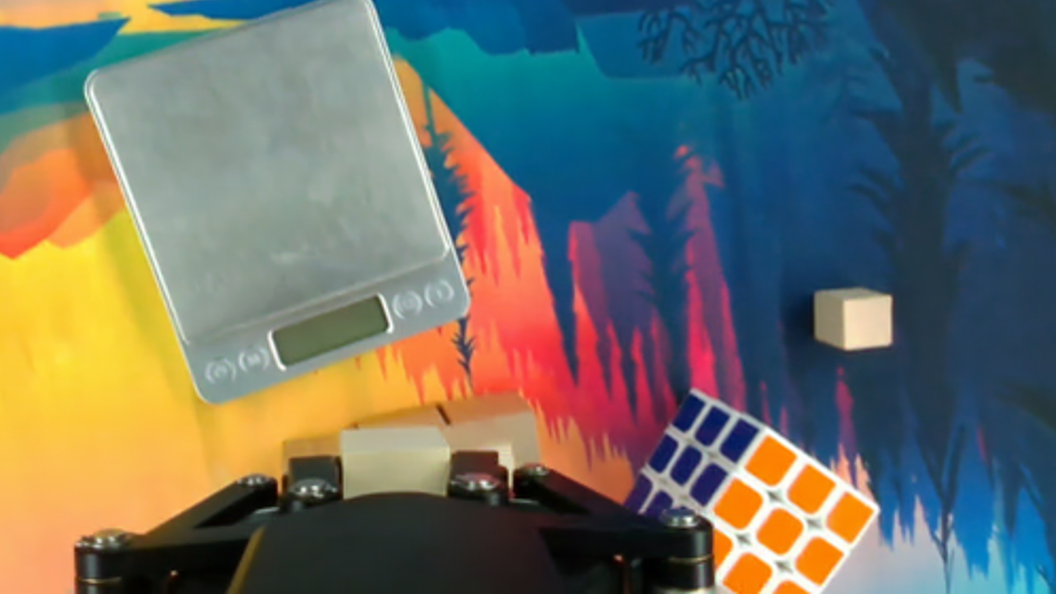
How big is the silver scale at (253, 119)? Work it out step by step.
Actual size: about 12.5 cm
Edge pixels: (224, 33), (333, 361)
Size in pixels = sqrt((333 - 224)^2 + (361 - 33)^2) = 346 px
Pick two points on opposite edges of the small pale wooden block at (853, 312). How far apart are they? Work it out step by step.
Actual size: about 2.3 cm
Edge pixels: (853, 289), (853, 348)
Size in pixels = 348 - 289 = 59 px
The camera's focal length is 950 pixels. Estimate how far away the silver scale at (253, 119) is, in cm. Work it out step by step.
Distance from the camera = focal length * actual size / size in pixels = 950 * 12.5 / 346 = 34.3 cm
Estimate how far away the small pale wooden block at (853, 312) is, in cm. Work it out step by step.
Distance from the camera = focal length * actual size / size in pixels = 950 * 2.3 / 59 = 37.0 cm
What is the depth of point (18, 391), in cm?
35.1
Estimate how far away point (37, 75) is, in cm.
34.1
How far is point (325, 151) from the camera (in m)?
0.343
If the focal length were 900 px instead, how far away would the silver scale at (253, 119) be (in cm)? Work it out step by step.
Distance from the camera = focal length * actual size / size in pixels = 900 * 12.5 / 346 = 32.5 cm
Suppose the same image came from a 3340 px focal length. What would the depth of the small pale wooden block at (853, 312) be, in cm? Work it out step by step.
Distance from the camera = focal length * actual size / size in pixels = 3340 * 2.3 / 59 = 130.2 cm
